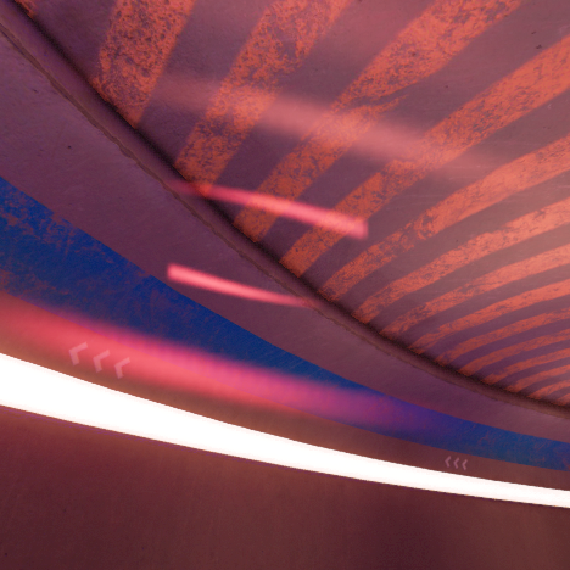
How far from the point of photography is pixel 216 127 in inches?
242

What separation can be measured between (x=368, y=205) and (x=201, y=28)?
4.58 m

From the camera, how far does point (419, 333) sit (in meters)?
13.2

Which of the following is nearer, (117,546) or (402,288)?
(117,546)

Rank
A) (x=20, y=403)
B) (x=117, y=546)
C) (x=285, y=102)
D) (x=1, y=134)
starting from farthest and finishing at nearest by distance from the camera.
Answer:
(x=117, y=546), (x=20, y=403), (x=285, y=102), (x=1, y=134)

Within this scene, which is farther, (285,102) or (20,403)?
(20,403)

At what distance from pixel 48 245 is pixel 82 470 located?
4.35 meters

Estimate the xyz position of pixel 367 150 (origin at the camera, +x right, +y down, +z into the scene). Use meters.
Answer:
(1.42, -2.39, 6.79)

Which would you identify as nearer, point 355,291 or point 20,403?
point 20,403

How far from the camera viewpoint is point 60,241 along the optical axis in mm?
6250

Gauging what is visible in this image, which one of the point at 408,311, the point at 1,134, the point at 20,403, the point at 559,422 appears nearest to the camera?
the point at 1,134

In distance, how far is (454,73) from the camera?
219 inches

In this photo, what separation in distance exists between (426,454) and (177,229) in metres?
14.9

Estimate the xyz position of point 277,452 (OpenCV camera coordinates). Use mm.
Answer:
(-311, 5161, 12694)

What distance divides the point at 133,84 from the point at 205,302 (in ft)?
15.6

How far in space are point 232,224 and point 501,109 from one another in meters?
4.99

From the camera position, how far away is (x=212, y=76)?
541cm

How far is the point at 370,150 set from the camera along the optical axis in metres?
6.79

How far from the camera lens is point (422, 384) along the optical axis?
14.8 metres

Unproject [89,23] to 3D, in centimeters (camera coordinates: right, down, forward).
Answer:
(-252, -337, 456)

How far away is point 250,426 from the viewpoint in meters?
11.2

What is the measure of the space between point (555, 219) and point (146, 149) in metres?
8.11

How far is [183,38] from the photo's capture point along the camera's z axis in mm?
4922
